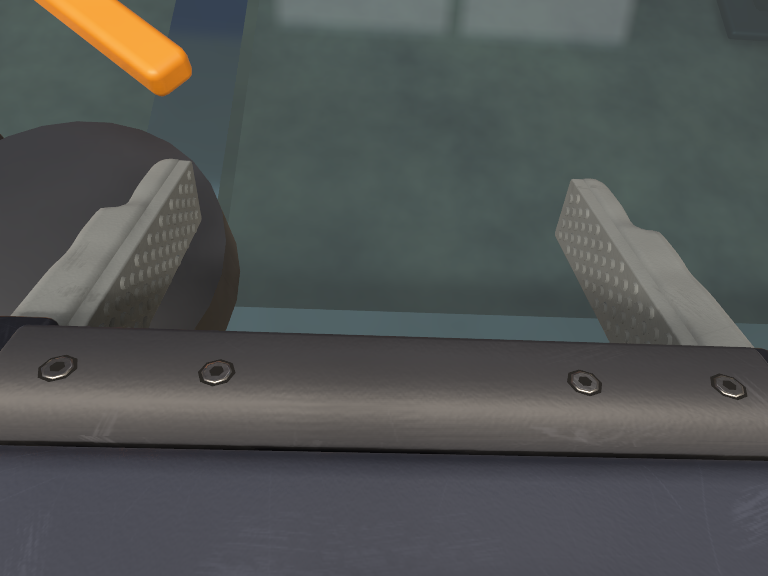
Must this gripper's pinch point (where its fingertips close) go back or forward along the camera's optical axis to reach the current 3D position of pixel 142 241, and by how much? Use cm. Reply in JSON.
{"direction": "back", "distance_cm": 4.2}

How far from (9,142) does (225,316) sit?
10.1 cm

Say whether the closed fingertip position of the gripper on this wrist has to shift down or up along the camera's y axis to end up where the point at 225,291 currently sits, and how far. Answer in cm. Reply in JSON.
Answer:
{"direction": "down", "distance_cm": 2.8}

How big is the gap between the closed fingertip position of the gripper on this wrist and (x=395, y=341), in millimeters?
90

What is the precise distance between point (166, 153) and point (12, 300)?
0.233ft

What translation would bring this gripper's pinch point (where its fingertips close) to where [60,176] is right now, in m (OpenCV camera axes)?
(-0.112, -0.012, 0.024)

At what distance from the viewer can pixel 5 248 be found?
0.17 metres

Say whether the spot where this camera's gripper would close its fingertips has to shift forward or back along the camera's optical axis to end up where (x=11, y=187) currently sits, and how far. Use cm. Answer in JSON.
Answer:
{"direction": "forward", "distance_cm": 2.1}

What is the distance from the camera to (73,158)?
18.9 centimetres

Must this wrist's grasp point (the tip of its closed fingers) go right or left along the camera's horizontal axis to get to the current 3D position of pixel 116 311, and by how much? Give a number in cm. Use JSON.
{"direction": "left", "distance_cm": 5.4}

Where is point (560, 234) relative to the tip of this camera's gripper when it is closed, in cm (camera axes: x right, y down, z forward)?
(5.5, 1.1, 0.2)

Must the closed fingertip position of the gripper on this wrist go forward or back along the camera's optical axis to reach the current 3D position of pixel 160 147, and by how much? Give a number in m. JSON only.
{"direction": "forward", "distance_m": 0.036}

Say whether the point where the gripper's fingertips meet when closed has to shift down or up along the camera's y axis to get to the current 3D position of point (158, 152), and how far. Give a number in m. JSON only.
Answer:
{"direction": "up", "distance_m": 0.023}

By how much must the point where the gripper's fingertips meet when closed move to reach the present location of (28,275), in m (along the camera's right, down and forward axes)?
(-0.114, 0.023, 0.009)

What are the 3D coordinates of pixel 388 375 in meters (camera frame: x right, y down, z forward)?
(0.001, 0.012, 0.073)

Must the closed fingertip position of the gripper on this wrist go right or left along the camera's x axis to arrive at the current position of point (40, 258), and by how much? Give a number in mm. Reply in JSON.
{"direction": "left", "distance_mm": 111}

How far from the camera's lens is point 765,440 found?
2.67 inches

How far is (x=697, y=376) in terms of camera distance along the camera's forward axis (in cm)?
7.6

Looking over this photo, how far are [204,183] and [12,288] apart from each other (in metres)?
0.07

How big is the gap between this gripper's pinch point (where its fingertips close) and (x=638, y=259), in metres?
0.07
